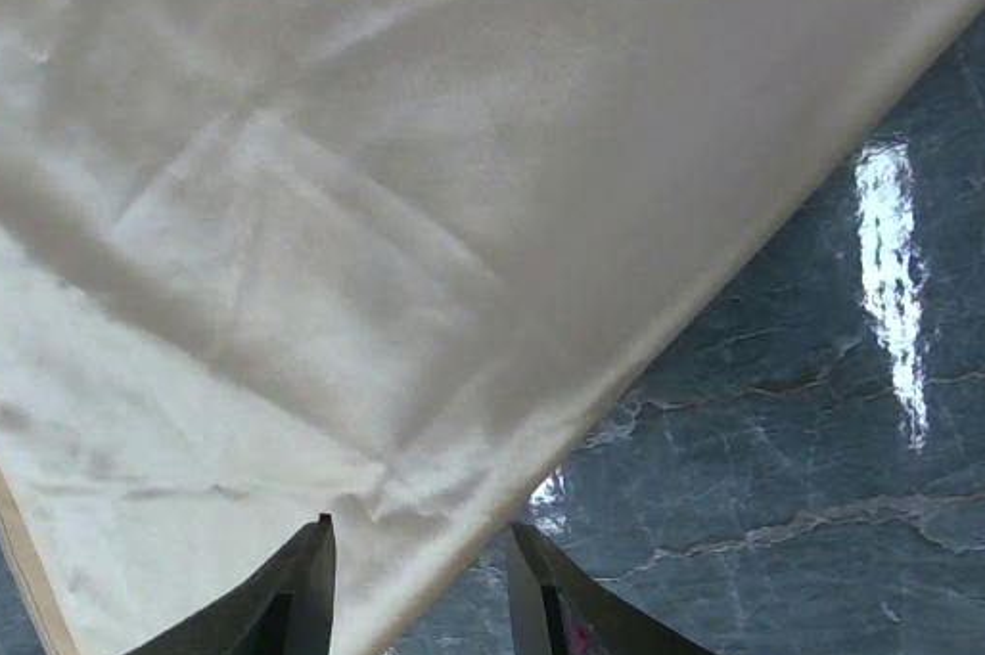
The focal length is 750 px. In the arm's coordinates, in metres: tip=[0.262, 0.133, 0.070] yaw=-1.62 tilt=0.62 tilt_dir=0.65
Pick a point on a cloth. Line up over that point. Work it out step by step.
Cloth: at (251, 251)
Where the gripper would land: (510, 436)
Error right in the image ≈ -0.075 m
Error up in the image ≈ 0.043 m
Image right, in the arm's axes = (cos(yaw), sin(yaw)) = (cos(-1.62), sin(-1.62)) = (-0.049, -0.999)
Image up, in the arm's axes = (-sin(yaw), cos(yaw)) = (0.999, -0.049)
Move = error right × image right + error up × image up = -0.075 × (-0.049, -0.999) + 0.043 × (0.999, -0.049) = (0.047, 0.073) m
Target = tip + move = (0.262, 0.133) + (0.047, 0.073) = (0.309, 0.206) m
Distance to move = √(0.047² + 0.073²) = 0.087 m
Already lined up (within 0.02 m)? 0.087 ≥ 0.02, so no
